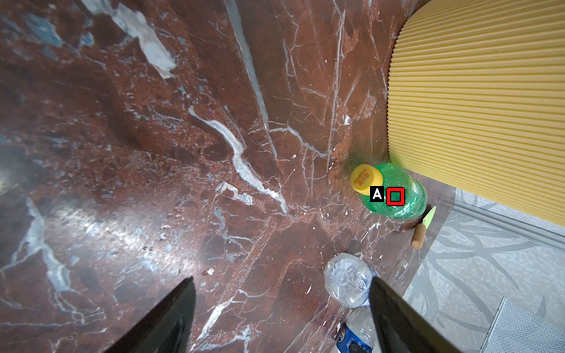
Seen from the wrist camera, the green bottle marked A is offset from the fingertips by 5 inches to the right.
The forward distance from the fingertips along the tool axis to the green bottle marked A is 5 inches.
